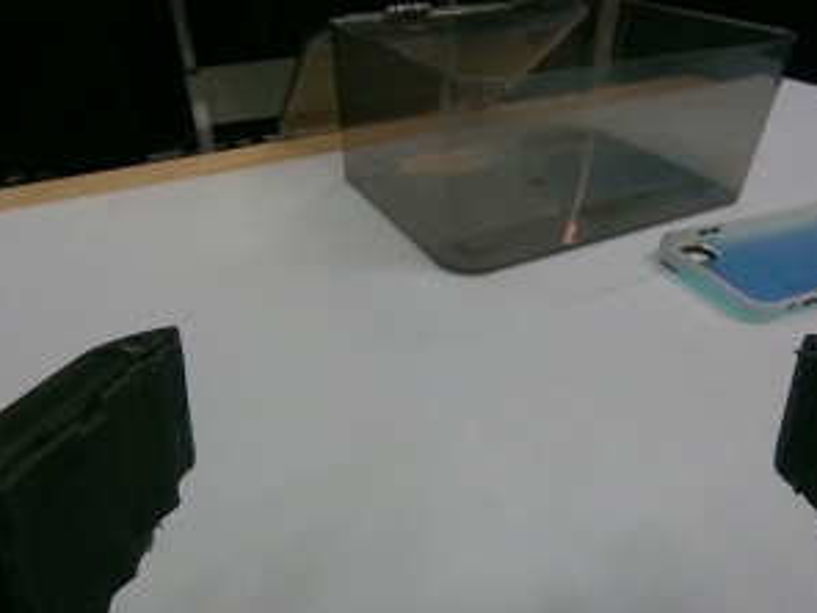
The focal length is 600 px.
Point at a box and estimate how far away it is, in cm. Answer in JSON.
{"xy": [550, 122], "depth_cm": 28.0}
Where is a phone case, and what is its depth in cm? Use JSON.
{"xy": [771, 263], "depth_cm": 32.5}
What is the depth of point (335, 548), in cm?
18.6
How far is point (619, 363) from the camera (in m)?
0.26
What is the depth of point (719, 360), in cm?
26.1
